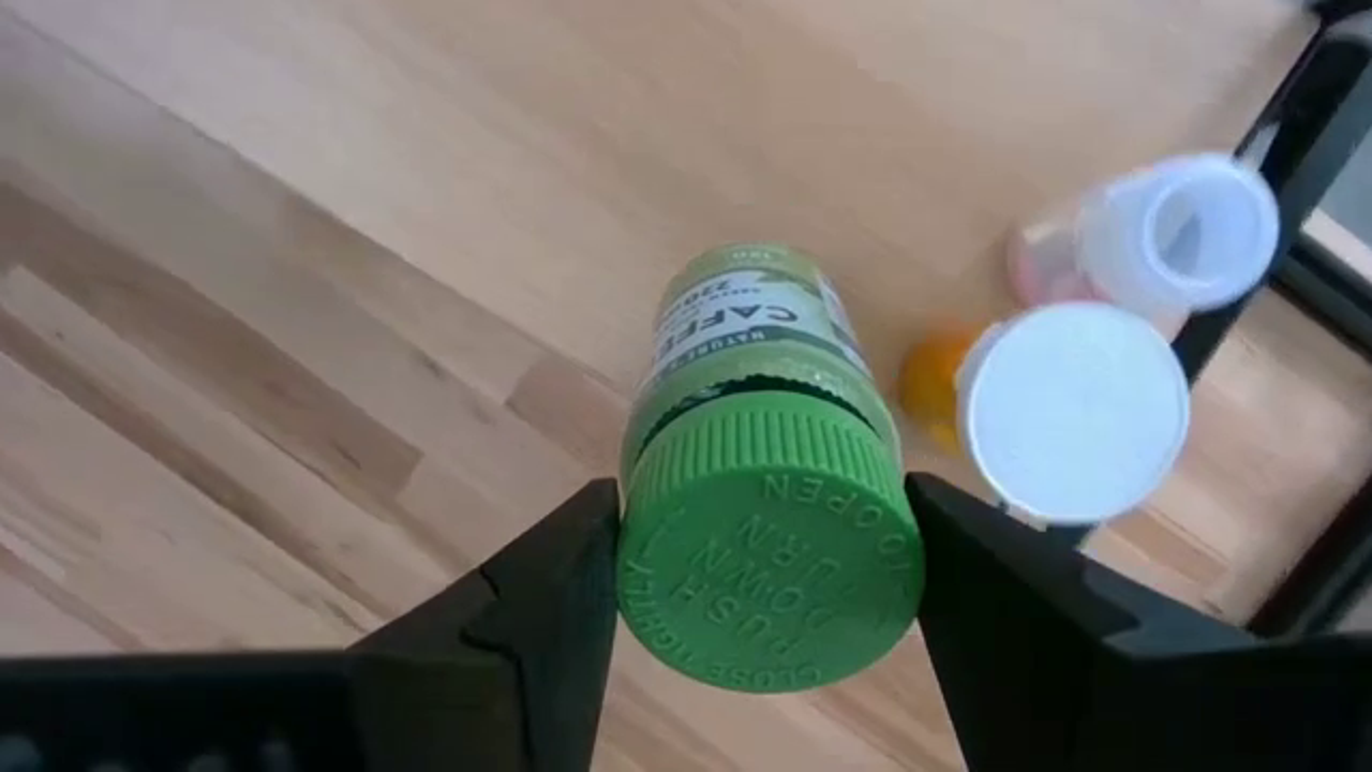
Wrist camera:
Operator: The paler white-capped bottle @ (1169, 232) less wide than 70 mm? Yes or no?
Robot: yes
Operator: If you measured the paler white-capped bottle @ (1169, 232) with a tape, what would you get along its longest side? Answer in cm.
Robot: 6.6 cm, roughly.
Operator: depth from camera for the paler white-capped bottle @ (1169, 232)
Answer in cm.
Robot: Roughly 14.3 cm from the viewpoint.
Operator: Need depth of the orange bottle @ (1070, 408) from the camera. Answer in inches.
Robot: 5.5 in from the camera.
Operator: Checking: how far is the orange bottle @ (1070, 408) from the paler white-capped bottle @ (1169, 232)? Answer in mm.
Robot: Best guess: 43 mm.
